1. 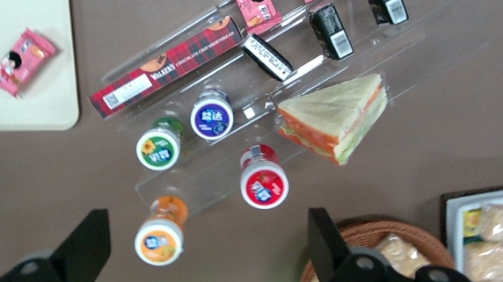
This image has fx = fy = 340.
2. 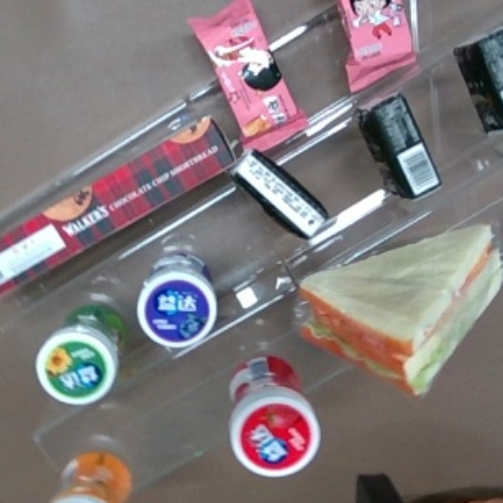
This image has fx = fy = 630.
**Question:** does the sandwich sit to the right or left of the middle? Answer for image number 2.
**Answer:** Right

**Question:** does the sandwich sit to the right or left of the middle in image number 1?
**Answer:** Right

